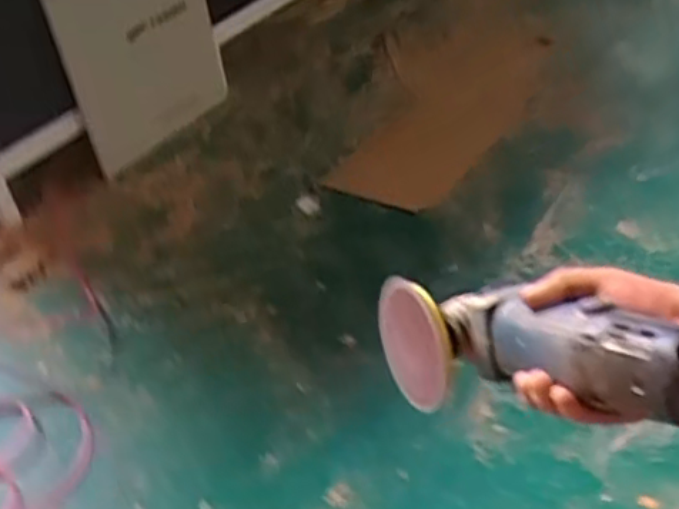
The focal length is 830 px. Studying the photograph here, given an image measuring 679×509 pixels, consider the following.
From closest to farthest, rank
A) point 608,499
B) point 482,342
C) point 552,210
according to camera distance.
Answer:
point 482,342 → point 608,499 → point 552,210

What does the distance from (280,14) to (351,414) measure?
163.4 cm

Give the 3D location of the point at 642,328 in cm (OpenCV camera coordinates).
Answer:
(17.8, 4.4, 46.9)

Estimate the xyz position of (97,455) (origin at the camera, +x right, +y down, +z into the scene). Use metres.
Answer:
(-0.461, 0.388, 1.645)

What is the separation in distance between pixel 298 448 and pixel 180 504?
0.249 m

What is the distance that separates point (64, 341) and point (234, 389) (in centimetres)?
39.4

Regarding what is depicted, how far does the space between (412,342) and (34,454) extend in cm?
124.4

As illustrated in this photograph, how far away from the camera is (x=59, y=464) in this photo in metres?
1.649

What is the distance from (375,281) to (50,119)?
82.4 cm

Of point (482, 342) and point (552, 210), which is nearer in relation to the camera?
point (482, 342)

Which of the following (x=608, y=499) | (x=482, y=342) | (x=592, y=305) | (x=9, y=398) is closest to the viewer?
(x=592, y=305)

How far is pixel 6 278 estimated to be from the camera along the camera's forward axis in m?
1.943

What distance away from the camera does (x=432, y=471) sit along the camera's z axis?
5.196 ft

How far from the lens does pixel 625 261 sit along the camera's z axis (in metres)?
1.974

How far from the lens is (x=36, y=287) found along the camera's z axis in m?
1.935

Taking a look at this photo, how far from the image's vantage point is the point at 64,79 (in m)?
1.918

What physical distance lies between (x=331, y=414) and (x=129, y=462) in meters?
0.397

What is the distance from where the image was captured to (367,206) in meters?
2.120

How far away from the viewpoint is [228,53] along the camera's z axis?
8.436 feet

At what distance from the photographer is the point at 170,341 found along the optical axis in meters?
1.812

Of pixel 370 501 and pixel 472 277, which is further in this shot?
pixel 472 277

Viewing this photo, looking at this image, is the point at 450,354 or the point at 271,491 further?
the point at 271,491

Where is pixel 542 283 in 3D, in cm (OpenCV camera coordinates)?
(13.9, 2.0, 55.6)
